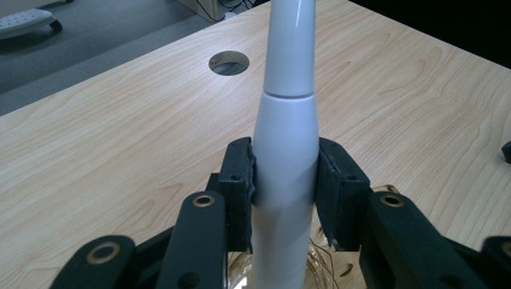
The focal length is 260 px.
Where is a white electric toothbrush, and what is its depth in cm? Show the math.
Location: (286, 137)
Opposite edges: (253, 143), (317, 145)
Span in the image = √((317 - 253)² + (145 - 143)²) = 64 px
Physical span ≈ 2.2 cm
Distance = focal length · physical span / span in the image = 260 · 2.2 / 64 = 8.9 cm
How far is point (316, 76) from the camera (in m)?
0.302
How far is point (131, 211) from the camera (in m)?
0.206
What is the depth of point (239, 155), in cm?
9.0
